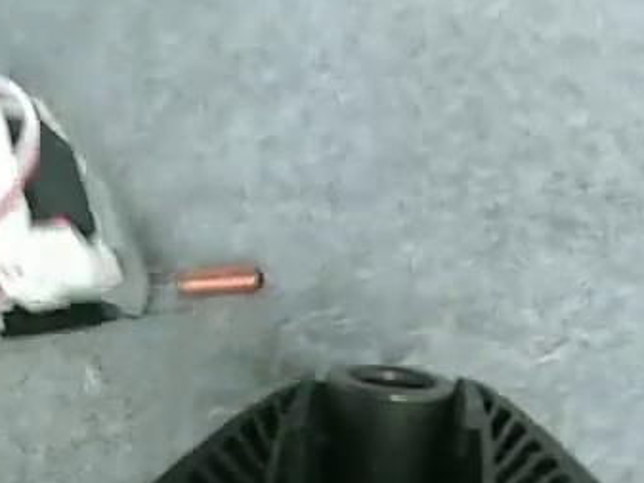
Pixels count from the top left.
The surface at 493,272 is at a depth of 28.0 centimeters.
The surface at 226,77 is at a depth of 38.0 centimeters.
The surface at 476,170 is at a depth of 30.9 centimeters.
